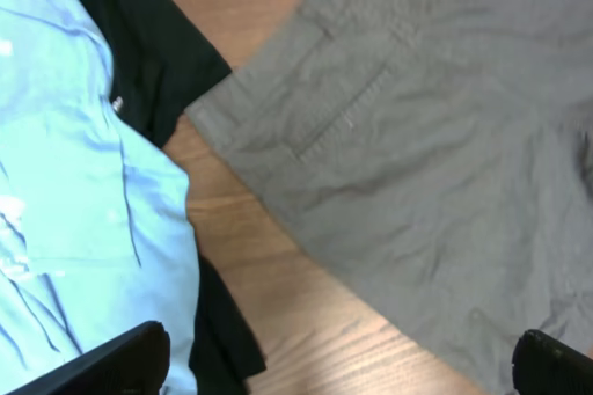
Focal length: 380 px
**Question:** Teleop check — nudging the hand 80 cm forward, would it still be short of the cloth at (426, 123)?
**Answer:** no

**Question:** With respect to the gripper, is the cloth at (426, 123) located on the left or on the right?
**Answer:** The cloth at (426, 123)? right.

